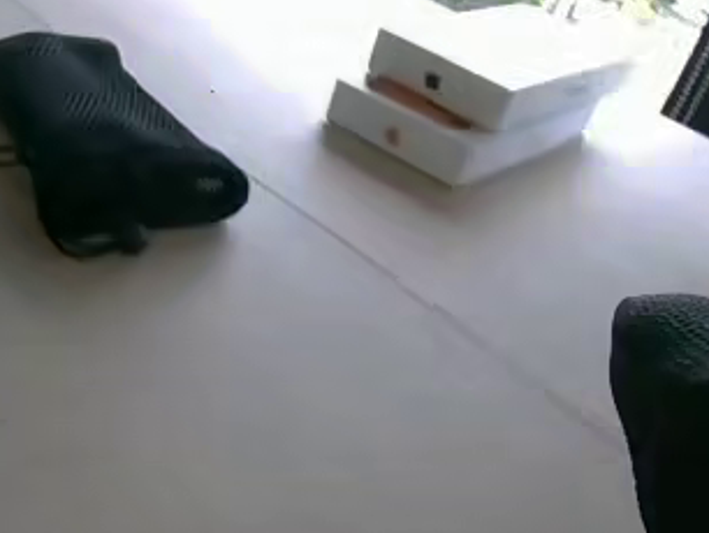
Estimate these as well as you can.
- deeper of the spot at pixel column 142, row 325 and the spot at pixel column 47, row 72: the spot at pixel column 47, row 72
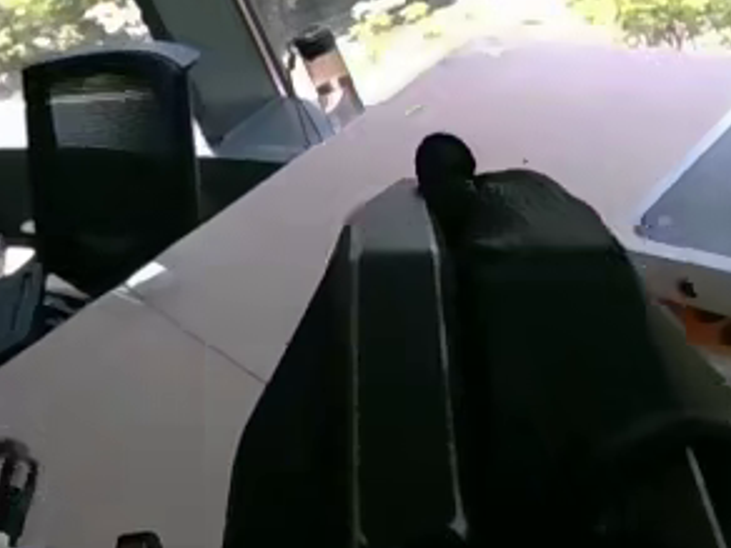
- deeper of the spot at pixel column 136, row 304 and the spot at pixel column 722, row 256: the spot at pixel column 136, row 304
